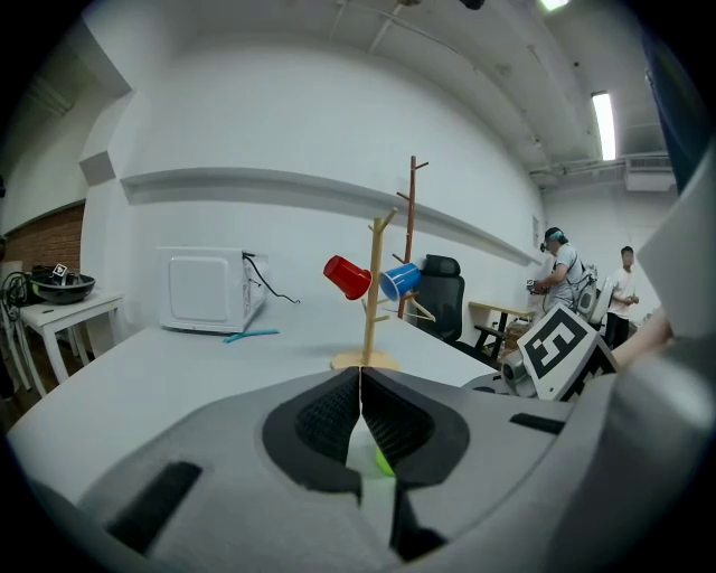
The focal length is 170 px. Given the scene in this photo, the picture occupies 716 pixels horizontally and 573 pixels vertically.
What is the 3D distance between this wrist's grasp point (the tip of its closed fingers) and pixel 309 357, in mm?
342

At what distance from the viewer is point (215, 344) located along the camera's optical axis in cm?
36.6

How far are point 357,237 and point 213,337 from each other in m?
0.99

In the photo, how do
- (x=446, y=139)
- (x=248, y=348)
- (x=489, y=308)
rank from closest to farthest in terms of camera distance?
(x=248, y=348), (x=446, y=139), (x=489, y=308)

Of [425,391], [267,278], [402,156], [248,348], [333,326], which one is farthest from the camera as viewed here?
[402,156]

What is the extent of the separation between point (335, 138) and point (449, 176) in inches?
39.52

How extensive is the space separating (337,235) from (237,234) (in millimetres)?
632

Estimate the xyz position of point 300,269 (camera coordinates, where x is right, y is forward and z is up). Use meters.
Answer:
(-0.361, 1.035, 0.096)

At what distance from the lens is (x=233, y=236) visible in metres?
0.87

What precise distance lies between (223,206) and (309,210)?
1.805 ft

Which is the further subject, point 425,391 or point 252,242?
point 252,242

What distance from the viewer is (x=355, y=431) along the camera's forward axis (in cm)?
20.2

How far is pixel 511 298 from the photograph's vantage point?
2113 mm

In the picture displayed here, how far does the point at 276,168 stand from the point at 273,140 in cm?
20.0

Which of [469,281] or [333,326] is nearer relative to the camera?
[333,326]

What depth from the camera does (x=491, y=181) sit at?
1.46 m

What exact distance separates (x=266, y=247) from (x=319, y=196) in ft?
1.56

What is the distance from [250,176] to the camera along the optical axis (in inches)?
32.01

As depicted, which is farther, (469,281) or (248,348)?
(469,281)

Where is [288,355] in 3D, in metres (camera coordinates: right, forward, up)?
(-0.176, 0.392, -0.181)

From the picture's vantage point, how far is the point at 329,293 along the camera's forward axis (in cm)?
111.6

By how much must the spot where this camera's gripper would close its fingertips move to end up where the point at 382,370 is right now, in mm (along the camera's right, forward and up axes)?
(8, -11, -1)

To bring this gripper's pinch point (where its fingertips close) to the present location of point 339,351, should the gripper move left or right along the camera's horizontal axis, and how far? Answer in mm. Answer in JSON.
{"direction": "left", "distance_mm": 57}

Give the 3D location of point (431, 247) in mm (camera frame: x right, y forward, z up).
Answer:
(644, 1382, 317)

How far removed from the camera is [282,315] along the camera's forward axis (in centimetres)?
69.1

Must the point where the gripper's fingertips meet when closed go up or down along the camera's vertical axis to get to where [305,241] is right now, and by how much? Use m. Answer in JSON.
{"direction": "up", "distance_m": 0.328}

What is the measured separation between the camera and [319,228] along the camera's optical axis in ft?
3.45
